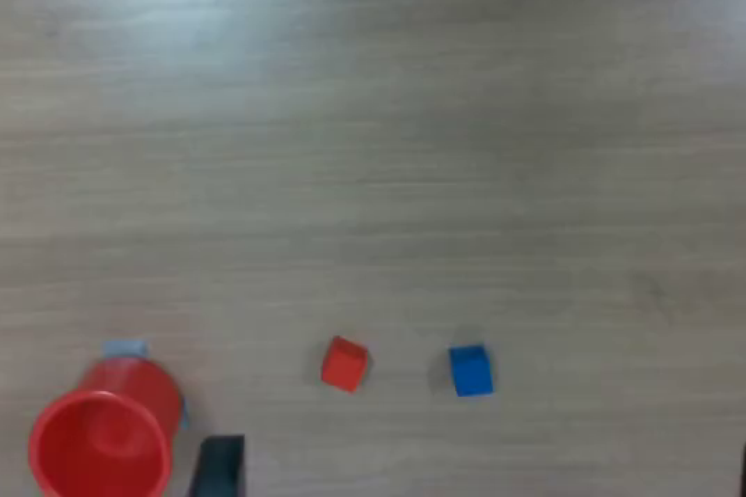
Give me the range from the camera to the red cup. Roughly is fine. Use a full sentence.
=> The camera sees the red cup at a depth of 637 millimeters.
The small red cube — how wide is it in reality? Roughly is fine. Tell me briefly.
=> The small red cube has a width of 28 millimeters.
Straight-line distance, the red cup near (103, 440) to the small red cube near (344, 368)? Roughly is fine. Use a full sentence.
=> Measured point to point, the red cup near (103, 440) and the small red cube near (344, 368) are 193 millimeters apart.
